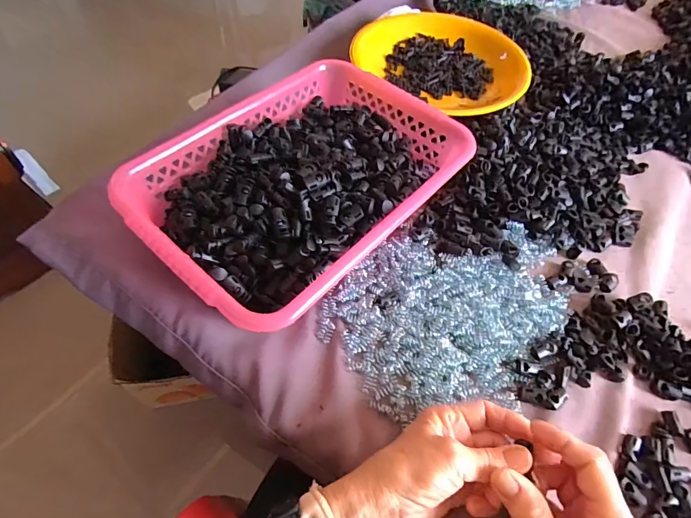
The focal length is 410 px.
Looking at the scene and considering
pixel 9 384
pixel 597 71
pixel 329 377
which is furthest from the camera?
pixel 9 384

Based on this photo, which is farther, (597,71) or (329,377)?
(597,71)

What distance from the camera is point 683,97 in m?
0.540

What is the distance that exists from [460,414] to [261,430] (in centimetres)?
15.4

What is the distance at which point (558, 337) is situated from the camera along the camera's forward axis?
367mm

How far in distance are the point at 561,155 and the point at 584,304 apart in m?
0.194

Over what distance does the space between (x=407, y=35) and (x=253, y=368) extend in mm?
561

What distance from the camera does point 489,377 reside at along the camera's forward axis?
13.72 inches

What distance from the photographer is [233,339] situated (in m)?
0.353

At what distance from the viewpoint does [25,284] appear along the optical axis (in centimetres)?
89.2

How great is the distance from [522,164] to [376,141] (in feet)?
0.557

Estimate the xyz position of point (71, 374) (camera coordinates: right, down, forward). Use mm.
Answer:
(-762, 322, 1140)

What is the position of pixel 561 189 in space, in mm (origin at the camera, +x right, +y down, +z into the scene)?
(240, -77, 456)

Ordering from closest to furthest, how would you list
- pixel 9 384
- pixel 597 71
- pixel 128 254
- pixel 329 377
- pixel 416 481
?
pixel 416 481 → pixel 329 377 → pixel 128 254 → pixel 597 71 → pixel 9 384

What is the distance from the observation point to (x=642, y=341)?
37.3 cm

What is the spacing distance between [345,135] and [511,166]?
188mm

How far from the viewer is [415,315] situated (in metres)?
0.371

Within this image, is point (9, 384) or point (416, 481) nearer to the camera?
point (416, 481)

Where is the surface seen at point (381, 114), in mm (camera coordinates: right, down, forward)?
(41, -167, 475)

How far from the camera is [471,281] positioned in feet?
1.294

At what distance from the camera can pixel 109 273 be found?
38.7 centimetres

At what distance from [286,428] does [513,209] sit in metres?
0.310

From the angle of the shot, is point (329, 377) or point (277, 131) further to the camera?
point (277, 131)
